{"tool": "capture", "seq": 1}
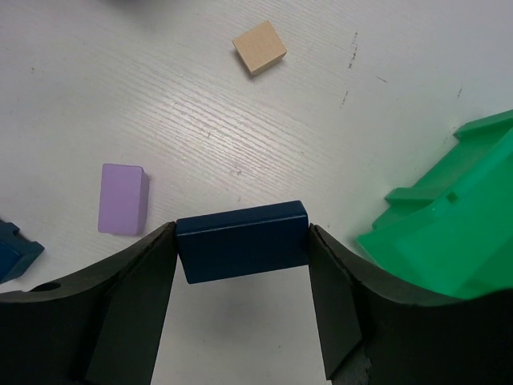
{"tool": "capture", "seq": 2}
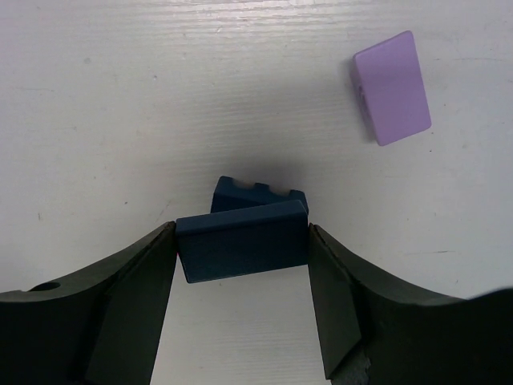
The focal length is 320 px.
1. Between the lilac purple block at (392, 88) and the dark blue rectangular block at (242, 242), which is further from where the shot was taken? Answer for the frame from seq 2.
lilac purple block
